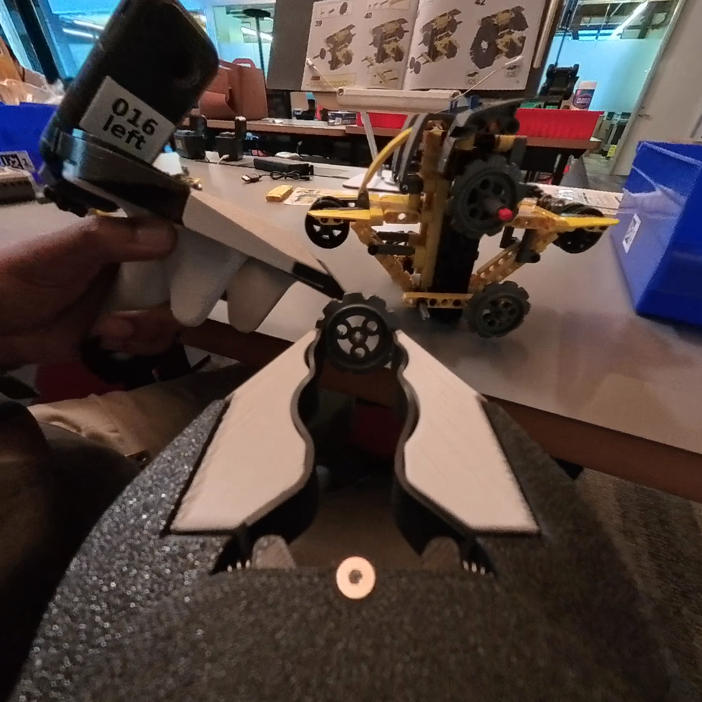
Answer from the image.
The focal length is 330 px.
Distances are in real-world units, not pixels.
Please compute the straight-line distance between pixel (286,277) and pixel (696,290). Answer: Approx. 277 mm
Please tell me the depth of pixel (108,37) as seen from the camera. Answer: Approx. 175 mm
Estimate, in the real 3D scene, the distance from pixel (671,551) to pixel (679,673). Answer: Approx. 279 mm
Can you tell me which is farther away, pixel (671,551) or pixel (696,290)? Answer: Pixel (671,551)
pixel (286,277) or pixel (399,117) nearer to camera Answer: Pixel (286,277)
